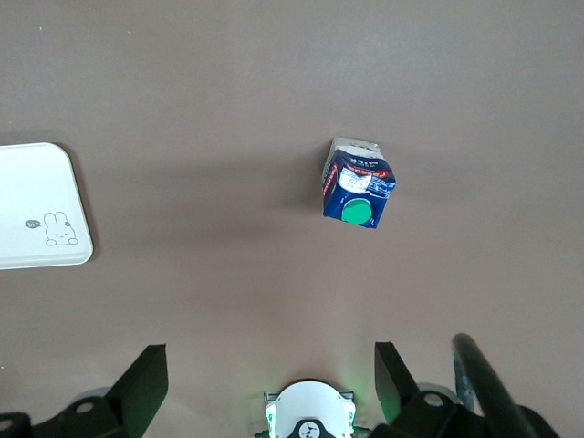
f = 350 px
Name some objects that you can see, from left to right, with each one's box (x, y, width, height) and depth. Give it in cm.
white plastic tray: [0, 143, 93, 126]; 62.6 cm
blue milk carton: [322, 138, 74, 90]; 39.1 cm

